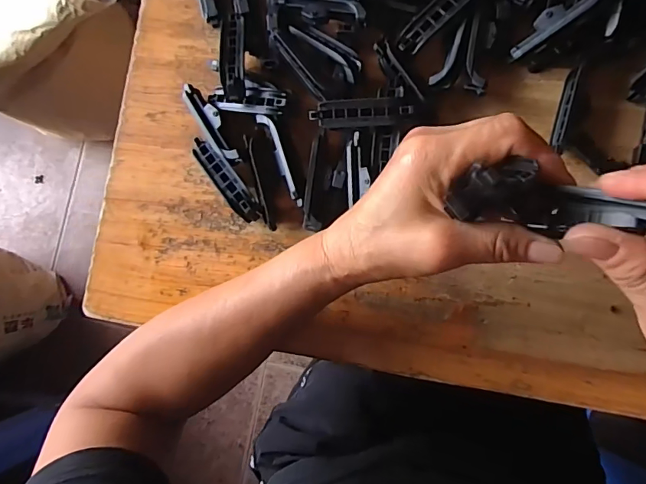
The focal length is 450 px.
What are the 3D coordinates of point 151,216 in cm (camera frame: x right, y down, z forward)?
(-13.3, -2.0, 34.6)

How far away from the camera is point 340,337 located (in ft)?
1.05

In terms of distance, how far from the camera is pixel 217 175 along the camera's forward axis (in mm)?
328

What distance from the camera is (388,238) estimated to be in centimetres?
21.9

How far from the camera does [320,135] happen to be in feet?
1.05

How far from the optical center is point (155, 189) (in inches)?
13.71

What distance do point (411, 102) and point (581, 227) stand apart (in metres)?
0.16

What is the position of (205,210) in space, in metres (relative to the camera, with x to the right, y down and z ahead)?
(-0.090, -0.024, 0.344)

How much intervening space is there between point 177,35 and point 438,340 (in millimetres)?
312

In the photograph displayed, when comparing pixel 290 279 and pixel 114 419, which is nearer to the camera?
pixel 290 279

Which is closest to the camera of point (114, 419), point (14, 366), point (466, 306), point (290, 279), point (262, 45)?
point (290, 279)

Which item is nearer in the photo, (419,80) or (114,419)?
(114,419)

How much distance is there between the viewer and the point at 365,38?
0.33 metres

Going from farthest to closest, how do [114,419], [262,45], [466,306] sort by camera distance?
[262,45]
[466,306]
[114,419]

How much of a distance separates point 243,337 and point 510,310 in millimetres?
182

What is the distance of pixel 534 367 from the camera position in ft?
0.99

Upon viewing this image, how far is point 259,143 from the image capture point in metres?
0.33

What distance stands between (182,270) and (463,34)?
0.872ft

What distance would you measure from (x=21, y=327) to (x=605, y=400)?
113.1 centimetres

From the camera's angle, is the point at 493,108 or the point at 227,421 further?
the point at 227,421

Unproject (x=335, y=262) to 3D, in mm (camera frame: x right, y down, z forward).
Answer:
(7, 11, 237)

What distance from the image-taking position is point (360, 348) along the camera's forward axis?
12.48 inches

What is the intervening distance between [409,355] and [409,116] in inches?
6.51
